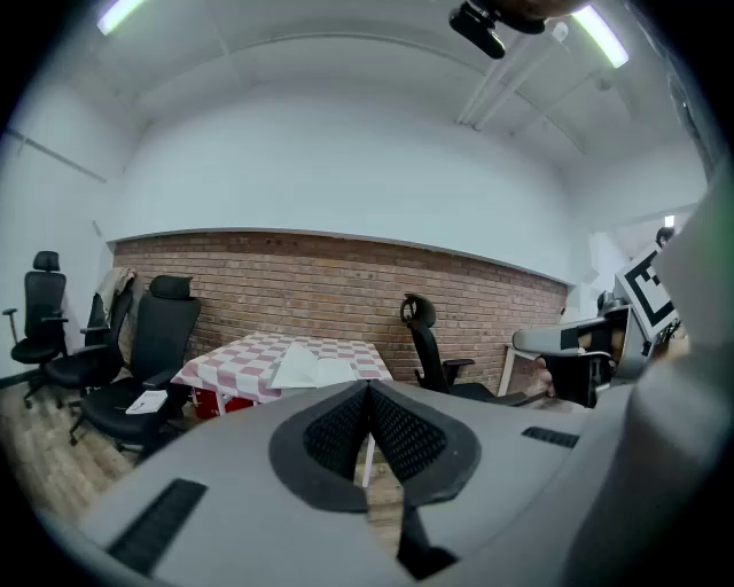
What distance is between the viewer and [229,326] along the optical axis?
103.9cm

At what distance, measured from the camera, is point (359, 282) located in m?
1.148

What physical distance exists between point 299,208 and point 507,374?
2.159 m

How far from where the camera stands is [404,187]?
104.7 cm

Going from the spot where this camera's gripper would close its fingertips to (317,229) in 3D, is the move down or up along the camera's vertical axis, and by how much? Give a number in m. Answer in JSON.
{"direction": "up", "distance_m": 0.447}

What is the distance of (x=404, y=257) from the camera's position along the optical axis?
1185mm

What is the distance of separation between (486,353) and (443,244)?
1011 millimetres

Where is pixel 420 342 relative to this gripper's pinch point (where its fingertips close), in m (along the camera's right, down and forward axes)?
(0.247, 0.172, 0.682)

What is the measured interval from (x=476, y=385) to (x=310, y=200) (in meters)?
1.753

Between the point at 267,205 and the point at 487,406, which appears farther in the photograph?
the point at 267,205

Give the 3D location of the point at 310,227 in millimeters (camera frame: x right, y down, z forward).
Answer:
(-342, -409, 982)

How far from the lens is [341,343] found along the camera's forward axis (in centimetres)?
104.7

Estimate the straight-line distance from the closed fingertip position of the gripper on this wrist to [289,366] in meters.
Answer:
0.529

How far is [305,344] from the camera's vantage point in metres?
0.946

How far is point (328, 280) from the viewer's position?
1124 mm

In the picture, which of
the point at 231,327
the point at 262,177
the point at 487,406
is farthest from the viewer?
the point at 231,327

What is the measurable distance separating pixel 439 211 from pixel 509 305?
106.0 cm

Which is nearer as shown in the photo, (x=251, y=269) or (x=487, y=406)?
(x=487, y=406)

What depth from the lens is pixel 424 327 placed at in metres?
0.714

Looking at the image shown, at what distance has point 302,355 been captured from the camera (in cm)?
61.4

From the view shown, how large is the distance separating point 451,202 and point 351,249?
799mm

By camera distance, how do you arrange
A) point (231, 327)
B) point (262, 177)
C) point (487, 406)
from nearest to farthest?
point (487, 406) < point (262, 177) < point (231, 327)

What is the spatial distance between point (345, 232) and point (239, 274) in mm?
803

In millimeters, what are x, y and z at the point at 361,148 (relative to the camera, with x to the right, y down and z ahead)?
(-35, -1036, 1008)

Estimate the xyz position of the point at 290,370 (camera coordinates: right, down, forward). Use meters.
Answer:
(-0.257, 0.257, 0.533)

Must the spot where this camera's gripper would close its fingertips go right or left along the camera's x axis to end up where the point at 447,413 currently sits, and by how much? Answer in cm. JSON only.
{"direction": "right", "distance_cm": 2.7}

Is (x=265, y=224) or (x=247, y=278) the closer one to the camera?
(x=265, y=224)
